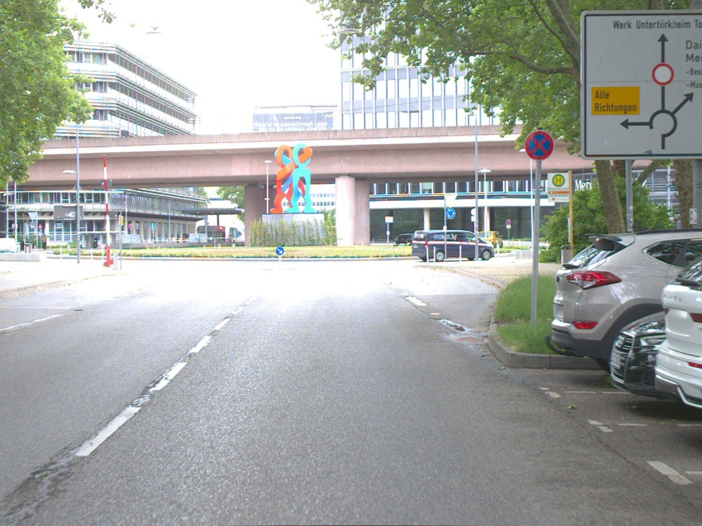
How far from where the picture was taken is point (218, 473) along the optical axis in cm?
973

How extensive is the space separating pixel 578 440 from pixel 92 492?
4.18 m

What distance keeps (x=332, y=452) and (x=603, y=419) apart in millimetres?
3083

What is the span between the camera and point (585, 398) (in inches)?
573

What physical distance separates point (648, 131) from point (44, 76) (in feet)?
156

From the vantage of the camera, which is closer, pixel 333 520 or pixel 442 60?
pixel 333 520

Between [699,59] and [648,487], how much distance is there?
11.0m

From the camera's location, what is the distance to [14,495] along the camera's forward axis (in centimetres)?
893

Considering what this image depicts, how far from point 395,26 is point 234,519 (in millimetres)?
33909

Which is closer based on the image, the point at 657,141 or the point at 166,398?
the point at 166,398

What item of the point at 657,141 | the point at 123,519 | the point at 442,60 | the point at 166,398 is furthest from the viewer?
the point at 442,60

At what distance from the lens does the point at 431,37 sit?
41.4 metres

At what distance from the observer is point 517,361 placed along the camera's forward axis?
17738 millimetres

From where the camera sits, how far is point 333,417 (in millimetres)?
12848

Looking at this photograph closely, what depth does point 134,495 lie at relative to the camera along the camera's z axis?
8.96 metres

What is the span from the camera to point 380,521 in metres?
8.13

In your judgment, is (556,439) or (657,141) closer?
(556,439)

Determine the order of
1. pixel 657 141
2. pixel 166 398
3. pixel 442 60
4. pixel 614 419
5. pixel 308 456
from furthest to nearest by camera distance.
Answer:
pixel 442 60, pixel 657 141, pixel 166 398, pixel 614 419, pixel 308 456

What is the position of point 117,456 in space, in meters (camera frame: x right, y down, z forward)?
(-1.65, 1.35, 10.60)

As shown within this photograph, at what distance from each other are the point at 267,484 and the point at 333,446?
166 centimetres

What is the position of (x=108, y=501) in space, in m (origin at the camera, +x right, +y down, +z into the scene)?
(-1.42, 1.39, 8.78)

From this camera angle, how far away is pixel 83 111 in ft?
213

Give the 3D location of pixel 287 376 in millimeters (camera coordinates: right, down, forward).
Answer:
(-693, 1235, 16486)
